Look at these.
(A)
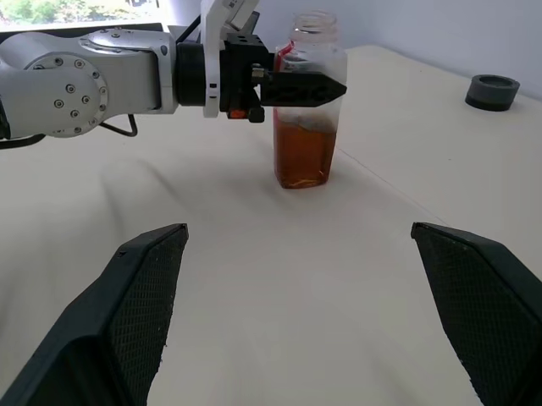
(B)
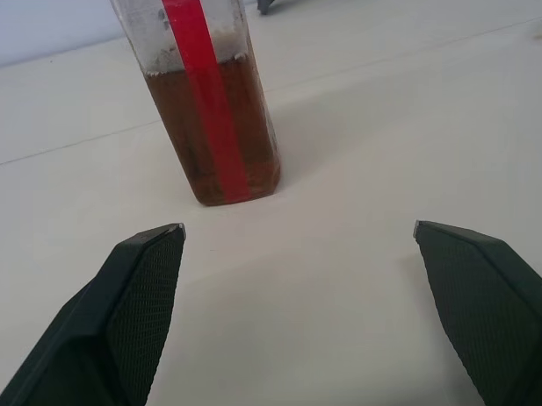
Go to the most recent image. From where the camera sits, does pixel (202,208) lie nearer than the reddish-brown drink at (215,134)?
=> No
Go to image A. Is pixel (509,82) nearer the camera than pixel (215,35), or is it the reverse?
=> Pixel (215,35)
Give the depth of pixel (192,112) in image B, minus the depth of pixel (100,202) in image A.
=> -194 mm
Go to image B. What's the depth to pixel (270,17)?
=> 427 mm
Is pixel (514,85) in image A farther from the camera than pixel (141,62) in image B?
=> Yes
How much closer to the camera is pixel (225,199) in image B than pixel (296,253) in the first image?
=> 116 mm
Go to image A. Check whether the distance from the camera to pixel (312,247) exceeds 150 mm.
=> Yes
